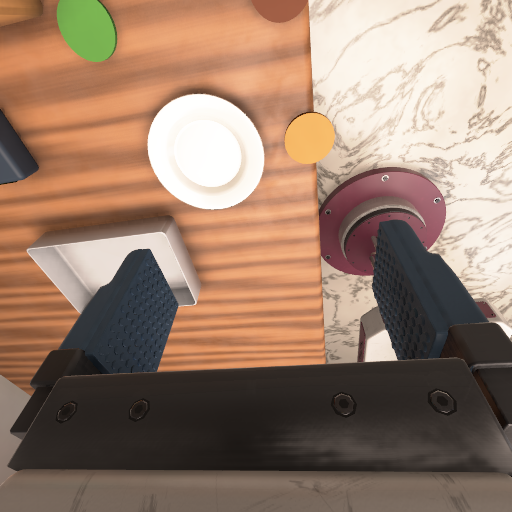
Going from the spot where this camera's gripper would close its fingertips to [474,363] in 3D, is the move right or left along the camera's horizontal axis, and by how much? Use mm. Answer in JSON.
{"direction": "right", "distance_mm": 44}

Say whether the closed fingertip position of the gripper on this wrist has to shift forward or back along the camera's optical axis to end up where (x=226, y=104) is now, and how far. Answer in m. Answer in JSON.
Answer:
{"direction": "forward", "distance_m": 0.246}

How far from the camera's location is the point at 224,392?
63 millimetres

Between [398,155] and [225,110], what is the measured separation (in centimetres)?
98.4

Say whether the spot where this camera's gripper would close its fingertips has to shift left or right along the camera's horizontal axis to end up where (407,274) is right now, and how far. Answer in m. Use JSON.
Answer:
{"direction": "right", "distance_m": 0.042}

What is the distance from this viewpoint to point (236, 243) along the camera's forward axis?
543 mm

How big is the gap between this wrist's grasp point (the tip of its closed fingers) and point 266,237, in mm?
402

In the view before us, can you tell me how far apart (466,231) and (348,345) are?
3.301ft

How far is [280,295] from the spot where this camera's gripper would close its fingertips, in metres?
0.505

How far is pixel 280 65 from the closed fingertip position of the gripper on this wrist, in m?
0.337

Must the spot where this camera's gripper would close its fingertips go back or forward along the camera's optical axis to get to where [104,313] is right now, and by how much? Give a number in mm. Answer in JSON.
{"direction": "back", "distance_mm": 33}

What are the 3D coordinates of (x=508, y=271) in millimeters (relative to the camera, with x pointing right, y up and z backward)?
(1292, -79, -1485)

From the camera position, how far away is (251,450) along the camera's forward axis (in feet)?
0.175

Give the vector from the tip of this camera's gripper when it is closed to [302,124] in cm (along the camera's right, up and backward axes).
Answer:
(6.0, 18.6, -26.6)

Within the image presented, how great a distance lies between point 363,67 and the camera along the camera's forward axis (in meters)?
0.960

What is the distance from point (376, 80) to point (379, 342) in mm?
853

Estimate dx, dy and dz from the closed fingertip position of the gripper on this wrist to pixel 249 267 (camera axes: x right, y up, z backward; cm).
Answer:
(-1.7, -1.7, -44.9)

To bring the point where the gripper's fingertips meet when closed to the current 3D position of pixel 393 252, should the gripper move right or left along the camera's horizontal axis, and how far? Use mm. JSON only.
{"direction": "right", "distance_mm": 43}

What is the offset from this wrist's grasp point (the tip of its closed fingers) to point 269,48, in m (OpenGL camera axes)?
(0.012, 0.257, -0.221)

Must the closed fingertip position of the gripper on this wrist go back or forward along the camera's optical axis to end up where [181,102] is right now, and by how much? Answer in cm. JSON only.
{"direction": "forward", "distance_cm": 24.7}
